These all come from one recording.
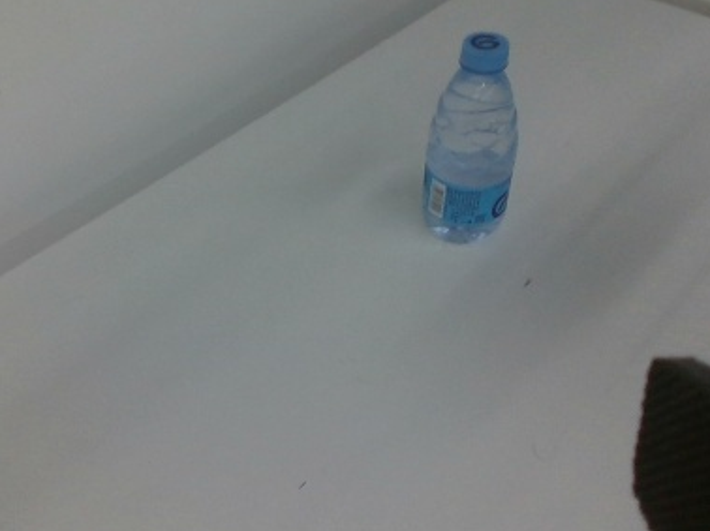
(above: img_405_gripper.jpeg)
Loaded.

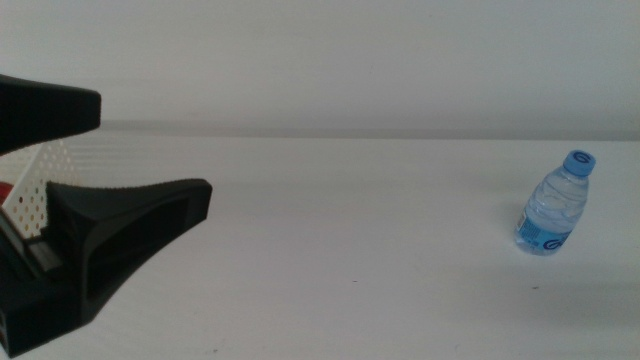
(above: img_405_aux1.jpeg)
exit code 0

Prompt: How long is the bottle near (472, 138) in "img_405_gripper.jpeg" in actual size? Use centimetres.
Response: 15.7

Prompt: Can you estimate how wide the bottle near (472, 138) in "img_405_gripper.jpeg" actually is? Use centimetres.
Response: 6.2

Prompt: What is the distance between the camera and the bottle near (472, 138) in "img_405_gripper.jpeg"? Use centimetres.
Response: 59.9

